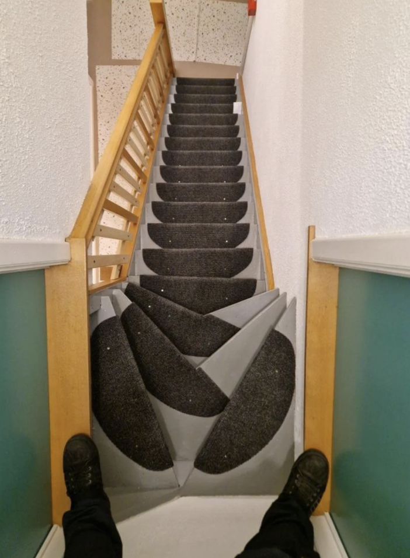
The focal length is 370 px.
Hey, how wide's the vertical wooden trim at x=319, y=357? -> 0.10 m
What's the distance between the black shoe at x=308, y=479 and the vertical wooden trim at x=319, y=357? -> 0.43 m
